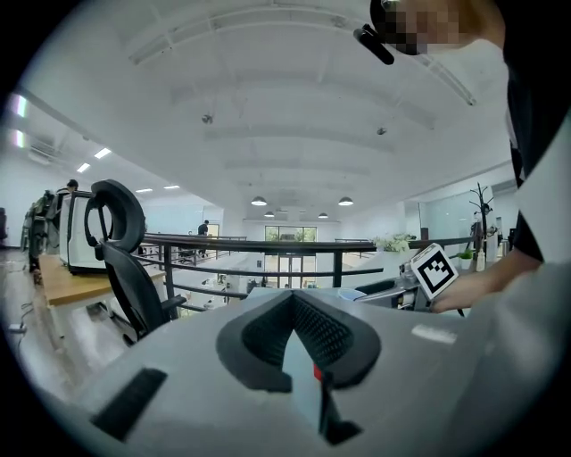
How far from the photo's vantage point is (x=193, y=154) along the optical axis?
9.216 ft

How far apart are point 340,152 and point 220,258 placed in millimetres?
5644

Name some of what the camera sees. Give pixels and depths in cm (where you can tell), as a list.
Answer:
- black metal railing (278, 244)
- white vaulted ceiling (285, 108): 234.8 cm

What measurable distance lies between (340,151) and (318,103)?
1802 mm

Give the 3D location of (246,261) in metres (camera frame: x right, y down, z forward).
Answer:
(-2.510, 2.039, 7.504)

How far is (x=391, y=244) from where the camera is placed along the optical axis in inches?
21.12

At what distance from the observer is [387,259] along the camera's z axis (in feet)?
1.89

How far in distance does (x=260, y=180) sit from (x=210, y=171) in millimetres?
2188

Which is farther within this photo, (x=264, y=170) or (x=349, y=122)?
(x=264, y=170)

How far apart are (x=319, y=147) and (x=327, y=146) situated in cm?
23.8

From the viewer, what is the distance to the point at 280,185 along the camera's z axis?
5621 millimetres

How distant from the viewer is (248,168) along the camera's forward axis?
456.3cm

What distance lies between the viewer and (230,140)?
3241mm

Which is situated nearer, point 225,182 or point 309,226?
point 225,182

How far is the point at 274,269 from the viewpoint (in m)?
7.58

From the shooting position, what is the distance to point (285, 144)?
3.55 m

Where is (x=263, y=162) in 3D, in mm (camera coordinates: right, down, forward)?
(-924, -2229, 4453)

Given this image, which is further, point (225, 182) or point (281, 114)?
point (225, 182)
